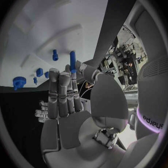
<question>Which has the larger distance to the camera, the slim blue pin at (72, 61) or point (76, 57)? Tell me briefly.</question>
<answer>The more distant is point (76, 57).</answer>
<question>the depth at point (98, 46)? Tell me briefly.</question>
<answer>It's roughly 6.1 inches from the lens.</answer>
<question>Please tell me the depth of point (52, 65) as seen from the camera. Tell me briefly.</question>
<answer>Estimated at 5.7 inches.</answer>
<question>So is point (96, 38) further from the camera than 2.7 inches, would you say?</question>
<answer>yes</answer>
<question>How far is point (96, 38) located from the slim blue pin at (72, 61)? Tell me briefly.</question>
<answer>About 3.4 inches apart.</answer>
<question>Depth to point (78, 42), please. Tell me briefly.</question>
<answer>Close to 4.1 inches.</answer>
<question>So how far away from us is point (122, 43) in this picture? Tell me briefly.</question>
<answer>I'd estimate 55.0 inches.</answer>
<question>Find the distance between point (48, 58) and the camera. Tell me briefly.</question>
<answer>It's 4.2 inches away.</answer>
